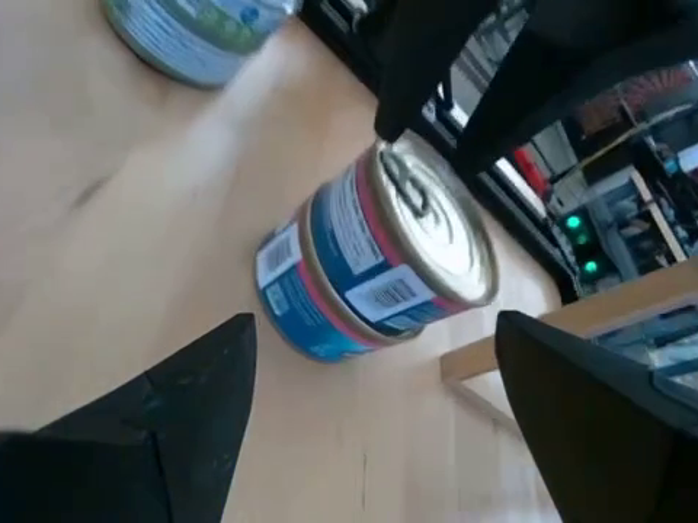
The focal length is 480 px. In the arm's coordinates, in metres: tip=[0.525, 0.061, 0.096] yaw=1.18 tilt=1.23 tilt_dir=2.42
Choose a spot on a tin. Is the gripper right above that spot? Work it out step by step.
Tin: pixel (404, 249)
Where the gripper would land: (168, 450)
Error right in the image ≈ 0.034 m
Error up in the image ≈ 0.058 m
Image right, in the arm's axes = (cos(yaw), sin(yaw)) = (cos(1.18), sin(1.18)) = (0.381, 0.925)
Image up, in the arm's axes = (-sin(yaw), cos(yaw)) = (-0.925, 0.381)
Move = error right · image right + error up · image up = 0.034 · (0.381, 0.925) + 0.058 · (-0.925, 0.381) = (-0.041, 0.054) m
Target = tip + move = (0.525, 0.061) + (-0.041, 0.054) = (0.484, 0.115) m
Length of the move = √((-0.041)² + 0.054²) = 0.068 m
Lined up (within 0.02 m)? 0.068 ≥ 0.02, so no
